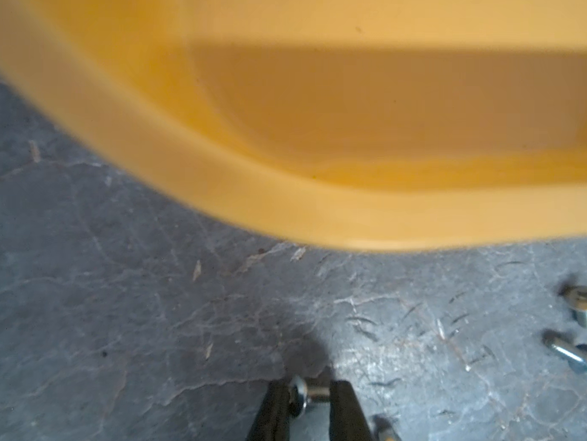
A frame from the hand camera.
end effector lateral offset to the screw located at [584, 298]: right: 0.11 meters
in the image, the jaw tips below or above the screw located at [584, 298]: below
